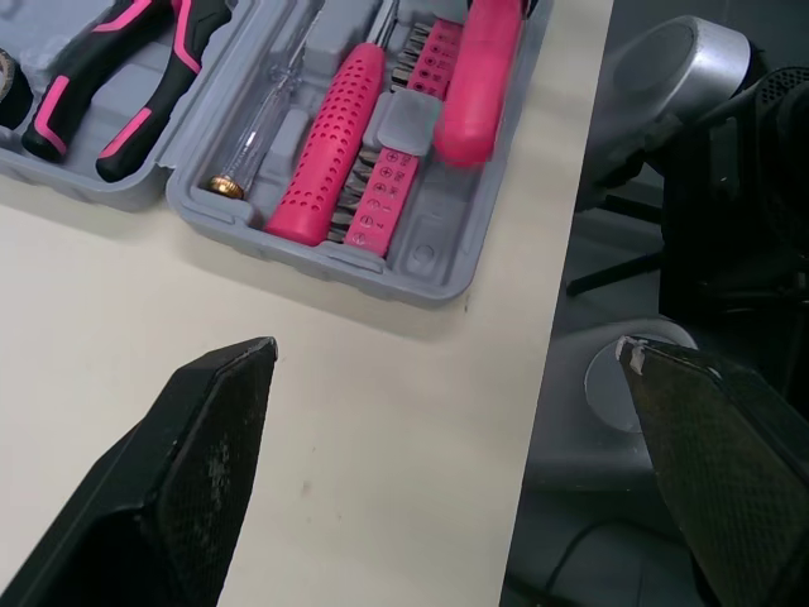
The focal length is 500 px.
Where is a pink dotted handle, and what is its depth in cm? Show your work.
Location: (330, 141)
Edge pixels: (309, 132), (356, 154)
Size in the image = √((356 − 309)² + (154 − 132)²) = 52 px
Actual size ≈ 2.1 cm
Depth = focal length × actual size / size in the image = 500 × 2.1 / 52 = 20.2 cm
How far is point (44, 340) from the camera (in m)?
0.18
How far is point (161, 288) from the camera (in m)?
0.19
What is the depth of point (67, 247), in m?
0.20
